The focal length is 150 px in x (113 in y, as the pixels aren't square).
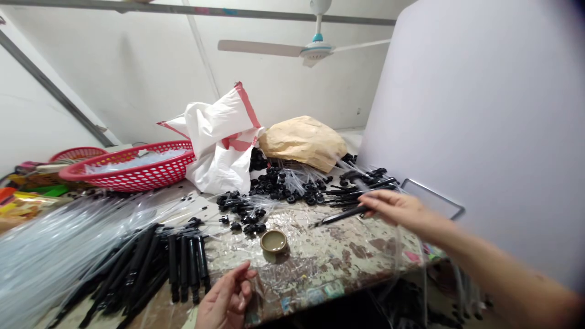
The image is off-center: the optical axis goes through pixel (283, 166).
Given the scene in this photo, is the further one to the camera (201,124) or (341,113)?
(341,113)

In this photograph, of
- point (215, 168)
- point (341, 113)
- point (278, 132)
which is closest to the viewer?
point (215, 168)

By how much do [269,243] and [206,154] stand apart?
46.0cm

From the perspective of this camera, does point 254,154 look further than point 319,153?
Yes

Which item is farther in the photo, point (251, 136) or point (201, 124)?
point (251, 136)

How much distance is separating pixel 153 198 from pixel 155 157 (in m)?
0.339

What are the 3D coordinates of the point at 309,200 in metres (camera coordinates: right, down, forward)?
(0.081, 0.144, 0.460)

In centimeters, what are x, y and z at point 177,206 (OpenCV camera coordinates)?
(-35.6, 17.7, 48.6)

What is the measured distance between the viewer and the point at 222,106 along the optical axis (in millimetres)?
506

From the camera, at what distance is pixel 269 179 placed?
540 millimetres

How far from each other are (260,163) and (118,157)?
66.9 cm

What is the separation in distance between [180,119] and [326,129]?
0.655 metres

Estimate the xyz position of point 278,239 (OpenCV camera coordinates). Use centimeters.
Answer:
(-1.3, 22.3, 33.5)

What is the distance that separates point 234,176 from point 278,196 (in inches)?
7.00

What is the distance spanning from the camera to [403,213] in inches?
8.52

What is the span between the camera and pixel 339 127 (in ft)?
4.815

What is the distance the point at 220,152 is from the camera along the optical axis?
51.1cm

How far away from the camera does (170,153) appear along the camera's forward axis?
27.85 inches

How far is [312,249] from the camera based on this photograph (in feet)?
1.069

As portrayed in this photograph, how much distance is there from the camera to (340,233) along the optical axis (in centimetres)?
36.1

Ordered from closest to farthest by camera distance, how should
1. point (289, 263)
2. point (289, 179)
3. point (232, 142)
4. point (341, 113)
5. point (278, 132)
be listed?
point (289, 263) → point (289, 179) → point (232, 142) → point (278, 132) → point (341, 113)

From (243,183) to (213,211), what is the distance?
0.474ft

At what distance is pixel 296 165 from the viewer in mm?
650
